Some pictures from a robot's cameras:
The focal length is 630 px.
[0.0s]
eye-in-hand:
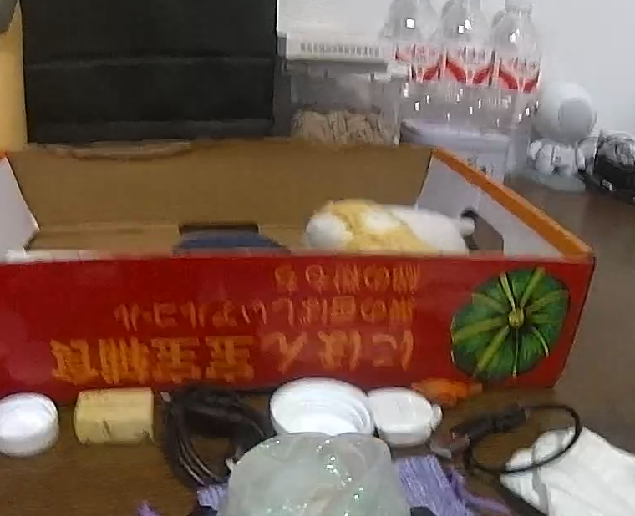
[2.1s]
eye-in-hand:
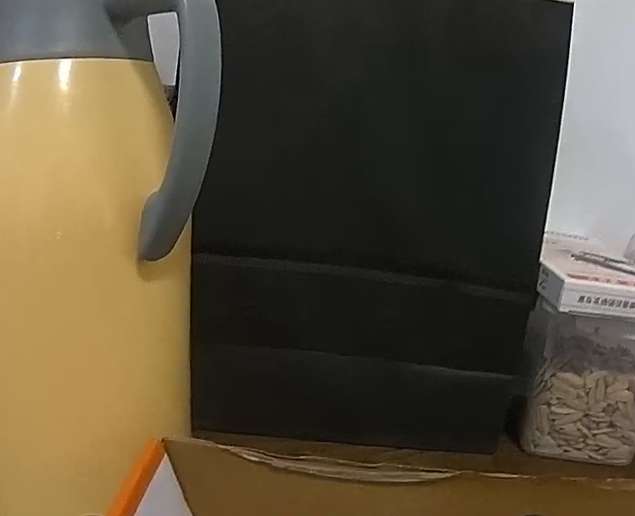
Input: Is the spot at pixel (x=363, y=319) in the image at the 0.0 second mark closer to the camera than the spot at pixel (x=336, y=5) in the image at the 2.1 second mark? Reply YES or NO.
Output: YES
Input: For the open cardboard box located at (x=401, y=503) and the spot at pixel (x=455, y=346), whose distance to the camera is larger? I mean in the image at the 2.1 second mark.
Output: the spot at pixel (x=455, y=346)
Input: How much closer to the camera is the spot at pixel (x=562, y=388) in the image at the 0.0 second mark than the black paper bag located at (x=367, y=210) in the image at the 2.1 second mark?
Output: 11.6 centimeters
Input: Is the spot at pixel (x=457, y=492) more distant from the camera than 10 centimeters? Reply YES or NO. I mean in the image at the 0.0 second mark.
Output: YES
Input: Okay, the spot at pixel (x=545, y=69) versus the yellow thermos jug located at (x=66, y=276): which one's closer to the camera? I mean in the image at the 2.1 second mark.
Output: the yellow thermos jug located at (x=66, y=276)
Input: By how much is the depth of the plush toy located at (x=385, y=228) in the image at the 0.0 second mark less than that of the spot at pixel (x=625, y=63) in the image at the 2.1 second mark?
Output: 15.8 centimeters
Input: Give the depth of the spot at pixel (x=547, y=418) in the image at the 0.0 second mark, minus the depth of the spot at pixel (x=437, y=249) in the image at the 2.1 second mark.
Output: -14.4 centimeters
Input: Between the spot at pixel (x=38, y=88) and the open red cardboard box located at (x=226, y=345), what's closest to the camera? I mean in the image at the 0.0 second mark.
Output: the open red cardboard box located at (x=226, y=345)
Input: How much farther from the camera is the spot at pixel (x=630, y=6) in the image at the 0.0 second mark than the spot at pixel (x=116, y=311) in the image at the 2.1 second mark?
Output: 44.4 centimeters
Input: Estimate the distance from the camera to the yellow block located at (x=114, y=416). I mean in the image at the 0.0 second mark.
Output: 23.0 centimeters
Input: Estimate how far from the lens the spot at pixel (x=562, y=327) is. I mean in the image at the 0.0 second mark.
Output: 27.7 centimeters
